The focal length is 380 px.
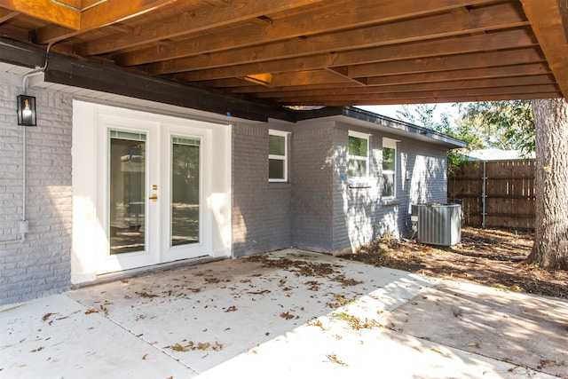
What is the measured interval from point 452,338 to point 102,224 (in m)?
4.62

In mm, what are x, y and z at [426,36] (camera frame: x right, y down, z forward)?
(1318, -1412, 3482)

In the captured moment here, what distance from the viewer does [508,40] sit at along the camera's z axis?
144 inches

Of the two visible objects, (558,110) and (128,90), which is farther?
(558,110)

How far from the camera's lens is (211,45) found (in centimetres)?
404

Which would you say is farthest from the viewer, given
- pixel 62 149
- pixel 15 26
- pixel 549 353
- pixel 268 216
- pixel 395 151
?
pixel 395 151

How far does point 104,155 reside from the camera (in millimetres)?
5305

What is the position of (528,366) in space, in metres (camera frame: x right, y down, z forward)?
(2.05, 1.48, 3.15)

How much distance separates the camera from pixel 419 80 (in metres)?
4.86

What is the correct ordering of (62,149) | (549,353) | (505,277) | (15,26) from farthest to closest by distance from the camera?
1. (505,277)
2. (62,149)
3. (15,26)
4. (549,353)

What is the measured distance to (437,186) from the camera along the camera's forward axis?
1288 centimetres

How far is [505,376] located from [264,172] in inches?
215

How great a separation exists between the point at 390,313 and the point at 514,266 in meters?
4.24

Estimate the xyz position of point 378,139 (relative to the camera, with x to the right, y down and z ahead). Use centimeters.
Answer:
(237, -125, 945)

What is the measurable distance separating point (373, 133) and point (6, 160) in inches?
288

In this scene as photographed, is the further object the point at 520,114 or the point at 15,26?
the point at 520,114

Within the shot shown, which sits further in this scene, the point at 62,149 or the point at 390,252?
the point at 390,252

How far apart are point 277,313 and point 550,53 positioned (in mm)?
3570

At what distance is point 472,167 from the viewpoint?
13688mm

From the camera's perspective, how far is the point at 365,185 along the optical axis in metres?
8.84

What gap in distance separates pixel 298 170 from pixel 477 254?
448 centimetres

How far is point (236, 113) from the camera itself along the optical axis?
6.57 m

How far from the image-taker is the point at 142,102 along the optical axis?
210 inches
